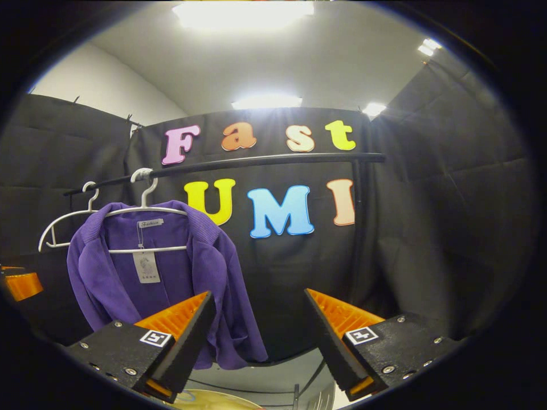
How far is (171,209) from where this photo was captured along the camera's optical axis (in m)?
0.35

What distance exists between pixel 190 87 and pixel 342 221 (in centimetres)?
289.9

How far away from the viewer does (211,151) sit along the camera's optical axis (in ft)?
3.76

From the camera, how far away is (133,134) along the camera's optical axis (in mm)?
1109

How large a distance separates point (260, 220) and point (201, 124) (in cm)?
91.2

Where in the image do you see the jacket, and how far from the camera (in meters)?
(160, 279), 0.327 meters

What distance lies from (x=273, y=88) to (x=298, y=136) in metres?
2.06

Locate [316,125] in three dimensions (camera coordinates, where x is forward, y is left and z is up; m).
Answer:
(1.192, -0.323, 0.654)

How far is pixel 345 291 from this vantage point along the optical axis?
103.6 cm

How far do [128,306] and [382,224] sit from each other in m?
1.24

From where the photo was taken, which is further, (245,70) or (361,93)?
(361,93)

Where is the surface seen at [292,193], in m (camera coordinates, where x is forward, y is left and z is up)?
(1.085, -0.112, 0.075)

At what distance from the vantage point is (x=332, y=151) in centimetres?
115.6

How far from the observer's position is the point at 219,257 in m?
0.36

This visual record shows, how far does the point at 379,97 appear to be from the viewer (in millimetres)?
2415

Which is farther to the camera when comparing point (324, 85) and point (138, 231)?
point (324, 85)

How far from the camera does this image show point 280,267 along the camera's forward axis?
1005mm

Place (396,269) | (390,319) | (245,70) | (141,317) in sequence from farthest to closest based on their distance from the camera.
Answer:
1. (245,70)
2. (396,269)
3. (141,317)
4. (390,319)
